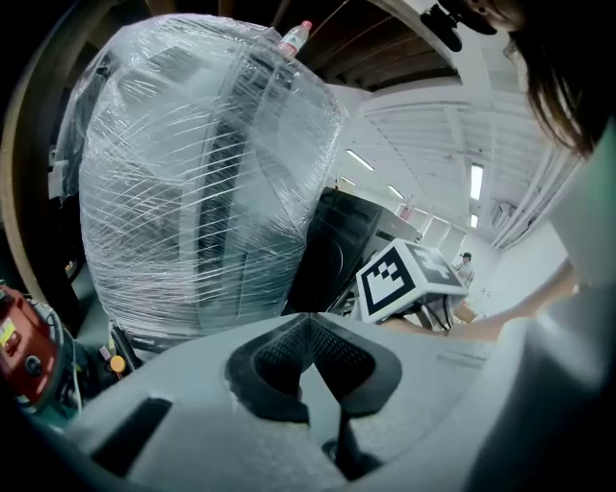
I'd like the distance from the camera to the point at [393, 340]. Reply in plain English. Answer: Its depth is about 6.4 cm.
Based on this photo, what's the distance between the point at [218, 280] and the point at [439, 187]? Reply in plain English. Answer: Estimated: 511.0 cm.
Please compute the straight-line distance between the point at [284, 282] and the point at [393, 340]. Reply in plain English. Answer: About 43.6 cm.
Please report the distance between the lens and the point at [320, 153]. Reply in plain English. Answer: Estimated at 35.0 cm.
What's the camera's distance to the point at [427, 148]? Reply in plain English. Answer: Roughly 203.8 cm from the viewpoint.
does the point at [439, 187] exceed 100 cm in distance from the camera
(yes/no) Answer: Yes.
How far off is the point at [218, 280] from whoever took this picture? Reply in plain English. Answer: Depth: 30.9 cm.
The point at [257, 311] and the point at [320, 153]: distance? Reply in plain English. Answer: Best guess: 51.9 cm.
